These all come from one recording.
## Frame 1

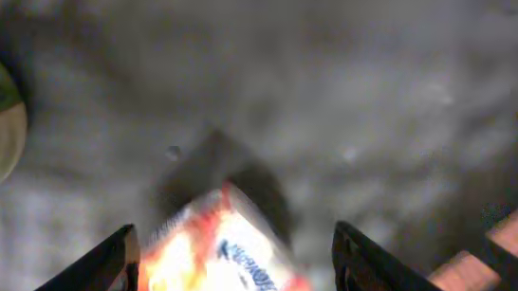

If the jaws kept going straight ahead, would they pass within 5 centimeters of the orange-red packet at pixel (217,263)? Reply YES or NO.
YES
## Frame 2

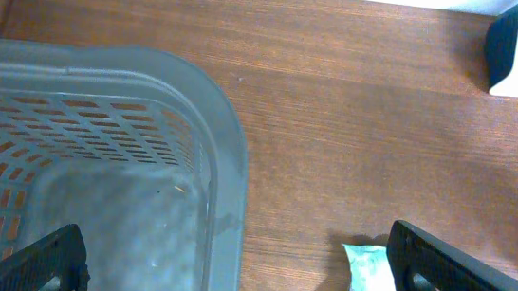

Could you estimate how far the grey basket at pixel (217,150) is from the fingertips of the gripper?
approximately 7.6 centimeters
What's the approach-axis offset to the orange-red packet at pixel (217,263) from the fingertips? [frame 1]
approximately 1.0 centimeters
